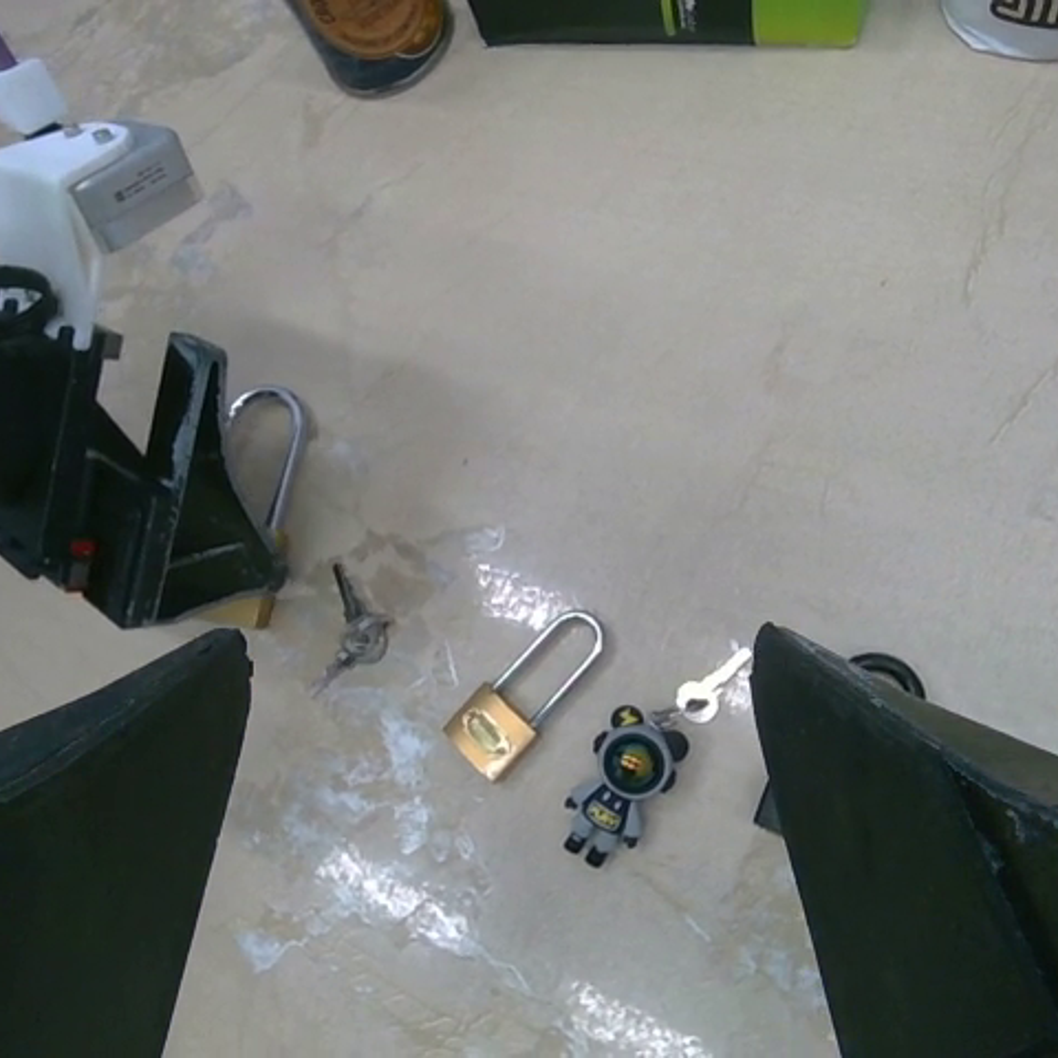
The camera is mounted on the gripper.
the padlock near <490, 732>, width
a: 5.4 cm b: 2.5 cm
b
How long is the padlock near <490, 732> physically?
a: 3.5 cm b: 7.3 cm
b
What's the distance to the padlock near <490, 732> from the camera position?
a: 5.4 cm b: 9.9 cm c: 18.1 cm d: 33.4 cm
d
